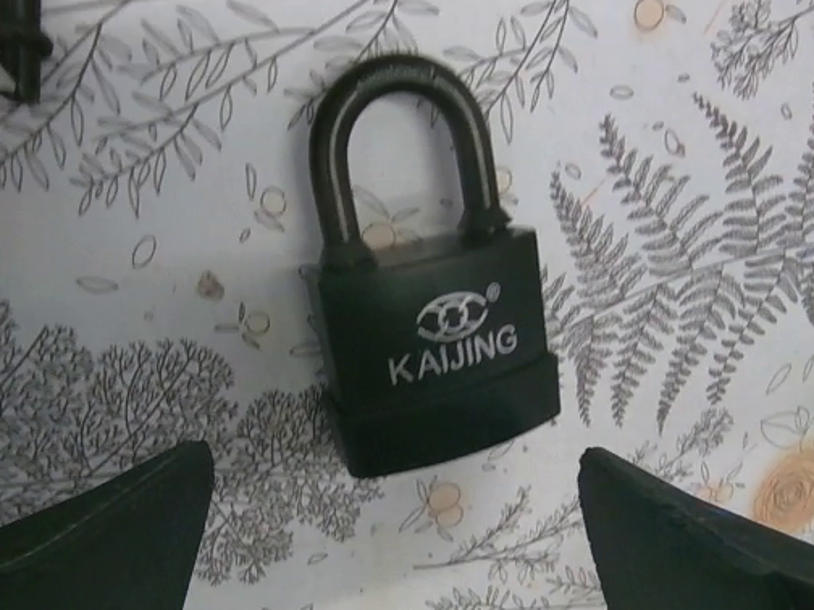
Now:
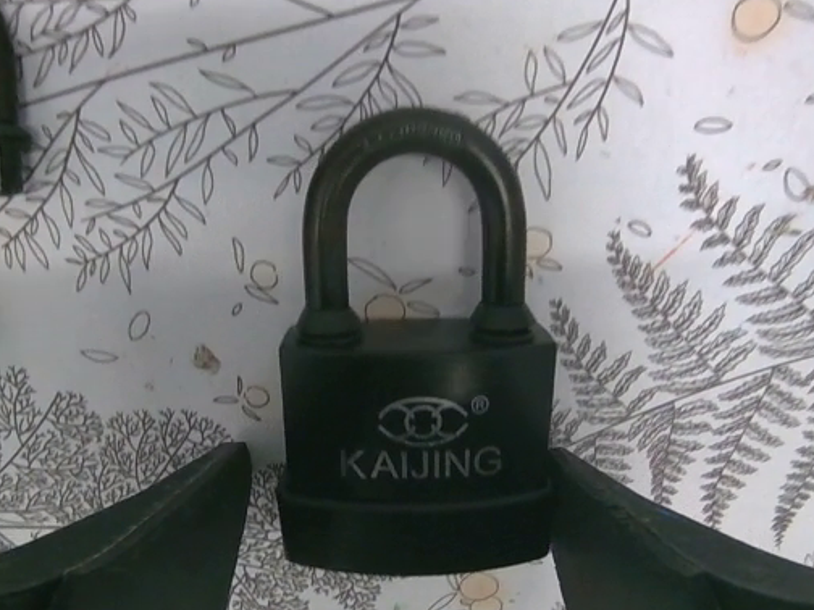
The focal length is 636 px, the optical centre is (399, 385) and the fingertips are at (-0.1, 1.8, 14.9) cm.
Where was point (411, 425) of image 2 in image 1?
[444, 322]
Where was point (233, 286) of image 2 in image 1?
[243, 212]
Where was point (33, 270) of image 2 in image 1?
[29, 190]
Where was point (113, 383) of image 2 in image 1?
[109, 314]
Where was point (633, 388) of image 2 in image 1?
[566, 305]
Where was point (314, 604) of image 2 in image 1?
[297, 535]
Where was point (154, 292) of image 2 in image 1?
[162, 217]
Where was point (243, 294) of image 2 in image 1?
[251, 220]
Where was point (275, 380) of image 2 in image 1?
[280, 304]
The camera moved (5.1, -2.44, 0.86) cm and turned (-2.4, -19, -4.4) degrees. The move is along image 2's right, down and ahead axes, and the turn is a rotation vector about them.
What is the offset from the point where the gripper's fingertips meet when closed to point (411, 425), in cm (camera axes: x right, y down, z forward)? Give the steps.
Match in image 1: (444, 322)
Lens distortion: small
Corrected for the turn = (444, 322) rotated by (2.4, 19, 4.4) degrees = (677, 301)
Disparity in x = 677 - 411 = 266 px
Pixels from centre = 677 - 399 = 278 px
Depth = (focal length * move right - pixels from centre * move ahead) / disparity = (636 * 5.1 - 278 * 0.86) / 266 = (3243.6 - 239.08) / 266 = 3004.52 / 266 = 11.3 cm
Right of the camera = (x - centre x) * depth / focal length = (411 - 399) * 11.3 / 636 = 0.2 cm
Down from the camera = (y - centre y) * depth / focal length = (425 - 385) * 11.3 / 636 = 0.7 cm
From the fingertips = (right, down, depth) - fingertips = (0.2, 0.7, 11.3) - (-0.1, 1.8, 14.9) = (0.3, -1.1, -3.6) cm
Between the fingers? no
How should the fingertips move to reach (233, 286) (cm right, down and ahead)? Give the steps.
Match in image 1: (243, 212)
Lens distortion: small
Corrected for the turn = (243, 212) rotated by (2.4, 19, 4.4) degrees = (471, 184)
Disparity in x = 471 - 233 = 238 px
Pixels from centre = 471 - 399 = 72 px
Depth = (focal length * move right - pixels from centre * move ahead) / disparity = (636 * 5.1 - 72 * 0.86) / 238 = (3243.6 - 61.92) / 238 = 3181.68 / 238 = 13.4 cm
Right of the camera = (x - centre x) * depth / focal length = (233 - 399) * 13.4 / 636 = -3.5 cm
Down from the camera = (y - centre y) * depth / focal length = (286 - 385) * 13.4 / 636 = -2.1 cm
From the fingertips = (right, down, depth) - fingertips = (-3.5, -2.1, 13.4) - (-0.1, 1.8, 14.9) = (-3.4, -3.9, -1.5) cm
Between the fingers? no
